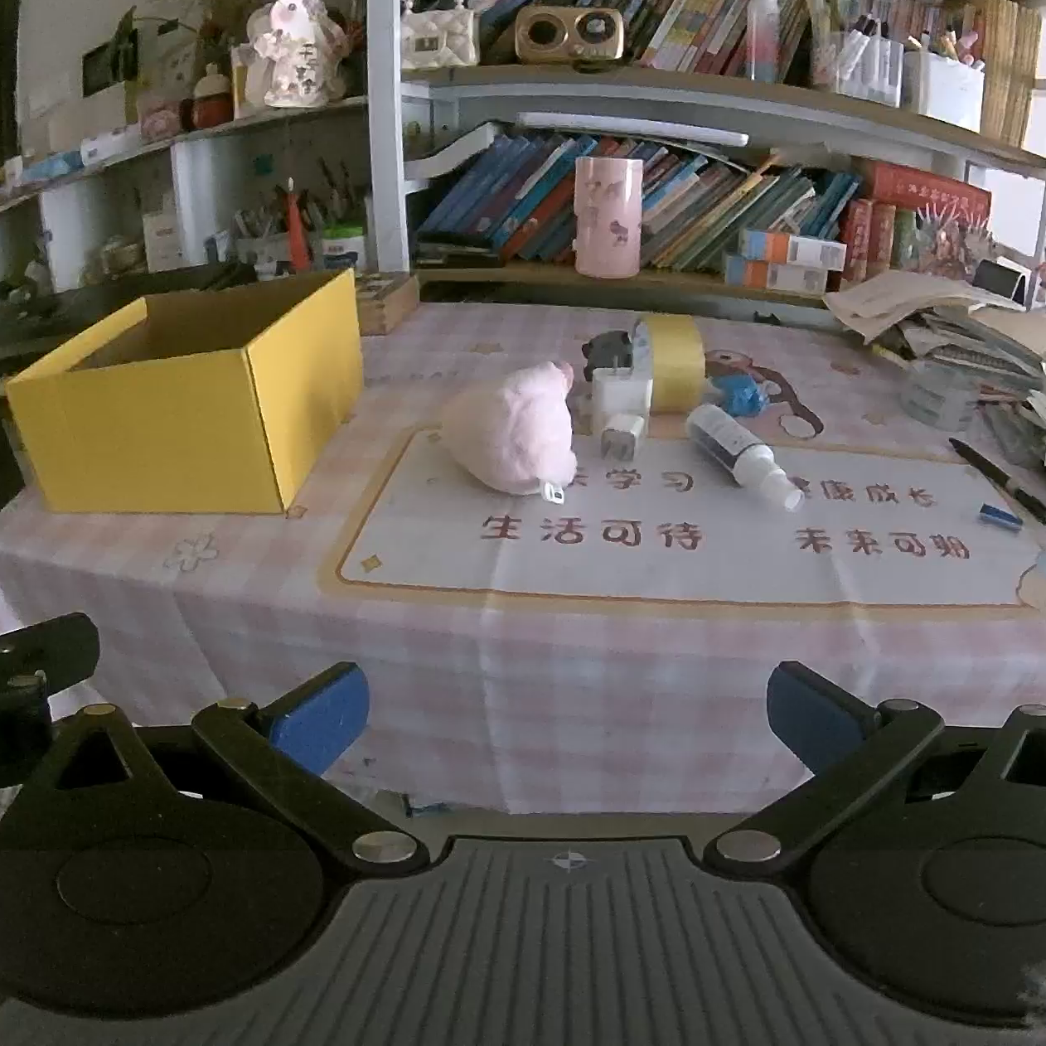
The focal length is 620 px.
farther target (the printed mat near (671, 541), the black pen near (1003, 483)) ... The black pen
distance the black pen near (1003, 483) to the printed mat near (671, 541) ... 0.319 m
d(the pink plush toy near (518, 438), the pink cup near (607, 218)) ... 0.485 m
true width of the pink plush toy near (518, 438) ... 0.089 m
